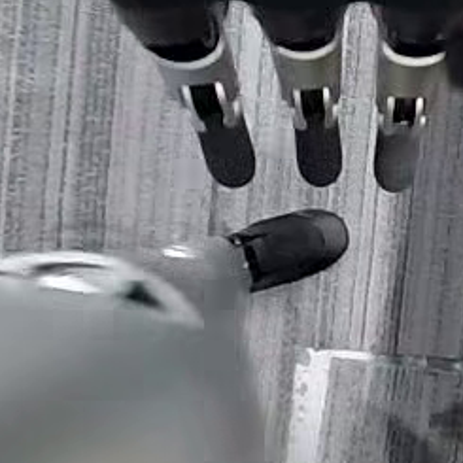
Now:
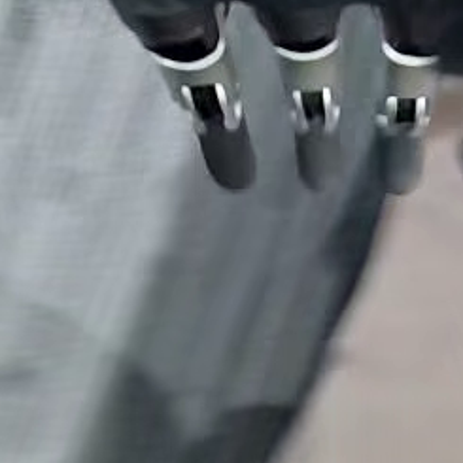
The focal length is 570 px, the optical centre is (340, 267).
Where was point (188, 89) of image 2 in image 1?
on the gripper
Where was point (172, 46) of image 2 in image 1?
on the gripper
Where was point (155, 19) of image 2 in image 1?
on the gripper
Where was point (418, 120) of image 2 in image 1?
on the gripper
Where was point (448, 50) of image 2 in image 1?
on the gripper
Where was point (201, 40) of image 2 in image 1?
on the gripper
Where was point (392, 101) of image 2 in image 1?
on the gripper
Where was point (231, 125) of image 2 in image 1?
on the gripper
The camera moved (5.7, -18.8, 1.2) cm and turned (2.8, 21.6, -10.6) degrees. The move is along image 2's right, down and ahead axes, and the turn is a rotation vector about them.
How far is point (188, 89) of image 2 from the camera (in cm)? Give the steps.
Same point in image 1: it moves with the camera, so can't triangulate
Estimated depth ≈ 13.2 cm
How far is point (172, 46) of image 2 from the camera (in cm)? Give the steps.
Same point in image 1: it moves with the camera, so can't triangulate
Estimated depth ≈ 11.5 cm
